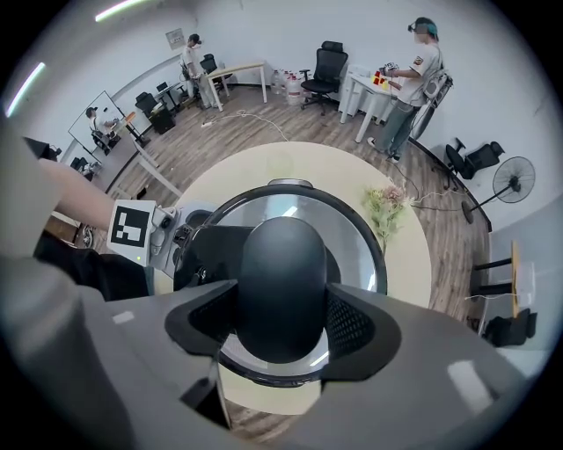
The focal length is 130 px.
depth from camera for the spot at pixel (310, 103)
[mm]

1939 mm

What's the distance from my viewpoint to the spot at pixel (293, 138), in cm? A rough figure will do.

164 cm

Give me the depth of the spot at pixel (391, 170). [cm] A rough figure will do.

137 cm

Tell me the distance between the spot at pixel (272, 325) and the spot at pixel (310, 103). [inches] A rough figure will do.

116 in

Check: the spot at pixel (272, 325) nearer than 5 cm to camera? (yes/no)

no

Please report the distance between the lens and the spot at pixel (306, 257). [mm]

97 mm

